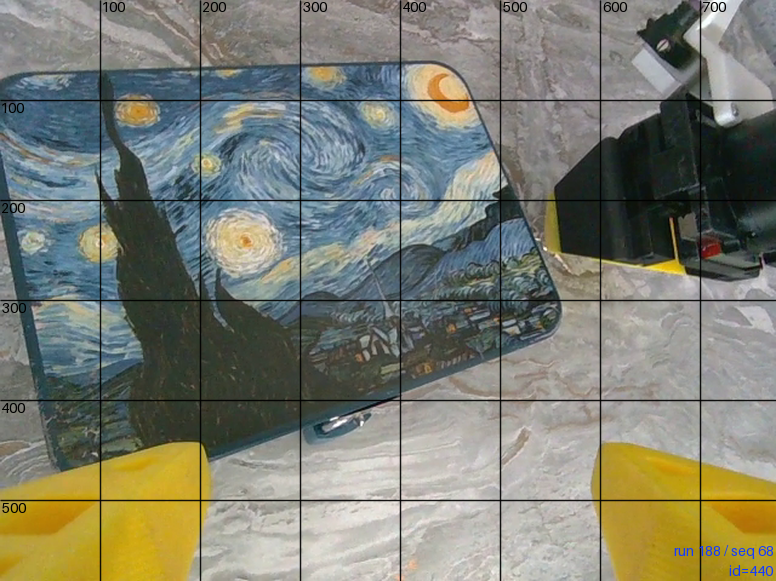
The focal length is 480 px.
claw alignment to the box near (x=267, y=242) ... 1.7 in left, 0.8 in up.
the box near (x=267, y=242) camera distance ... 6.1 in.
